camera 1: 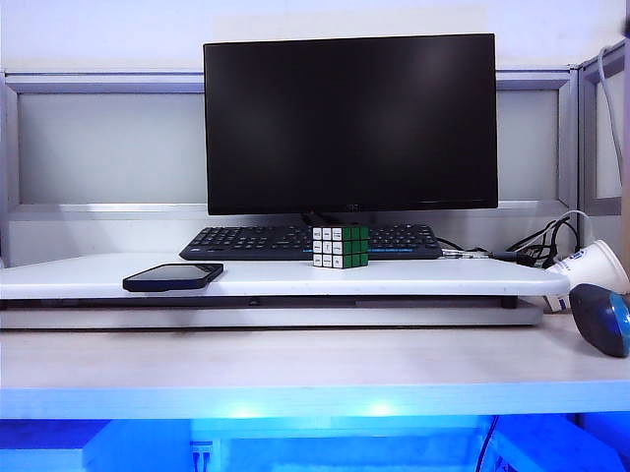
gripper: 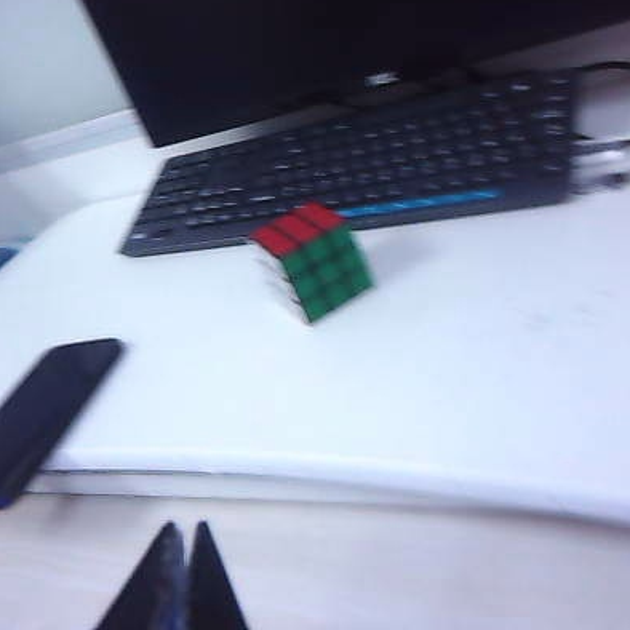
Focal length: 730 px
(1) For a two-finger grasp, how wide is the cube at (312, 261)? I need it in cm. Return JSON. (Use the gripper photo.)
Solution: {"result_cm": 5.6}
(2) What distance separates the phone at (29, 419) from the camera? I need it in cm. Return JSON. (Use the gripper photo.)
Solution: {"result_cm": 52.2}
